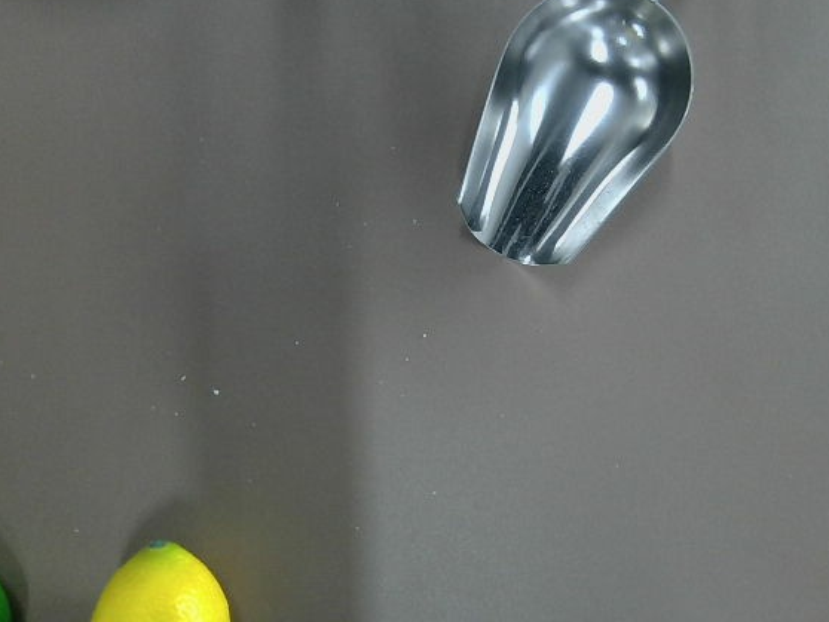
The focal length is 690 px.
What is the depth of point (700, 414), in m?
0.388
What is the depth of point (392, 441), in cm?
38.2
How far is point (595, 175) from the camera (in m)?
0.361
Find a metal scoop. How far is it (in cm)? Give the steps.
Pixel: (592, 88)
Endpoints: (507, 46), (685, 112)
Size in the image = √((685 − 507)² + (112 − 46)²) = 190 px
Real size ≈ 9.6 cm
Distance = focal length × real size / size in the image = 690 × 9.6 / 190 = 34.9 cm
